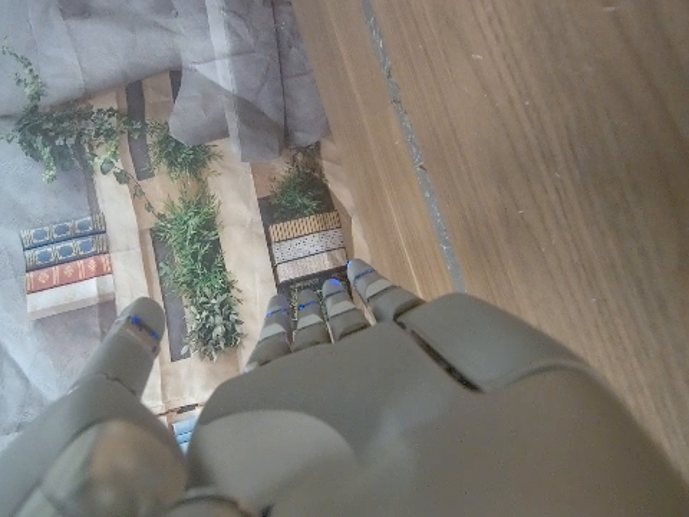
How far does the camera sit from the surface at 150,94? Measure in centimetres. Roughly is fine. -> The camera is separated from the surface at 150,94 by 52 cm.
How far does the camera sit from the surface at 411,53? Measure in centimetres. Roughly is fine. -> The camera is separated from the surface at 411,53 by 25 cm.
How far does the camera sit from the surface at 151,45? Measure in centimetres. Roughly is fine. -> The camera is separated from the surface at 151,45 by 53 cm.
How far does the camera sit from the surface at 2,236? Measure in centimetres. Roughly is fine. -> The camera is separated from the surface at 2,236 by 44 cm.
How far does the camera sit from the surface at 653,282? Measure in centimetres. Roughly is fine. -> The camera is separated from the surface at 653,282 by 14 cm.
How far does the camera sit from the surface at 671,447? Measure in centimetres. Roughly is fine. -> The camera is separated from the surface at 671,447 by 15 cm.
